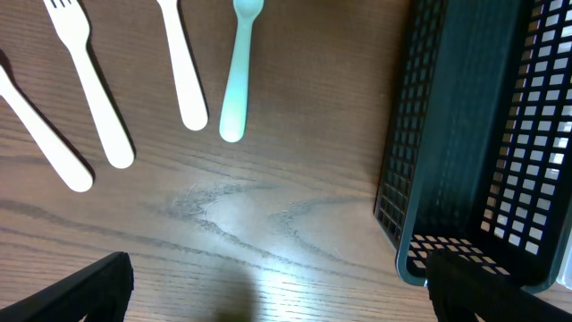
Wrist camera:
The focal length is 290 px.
Input: Pulling the black basket located at <474, 195> toward the side edge of the photo it's farthest from: right or left?
Output: left
Input: Nudging the fork located at <66, 12> sideways with fingers on its left side in the camera's view: toward the gripper or away from the gripper?
Output: toward the gripper
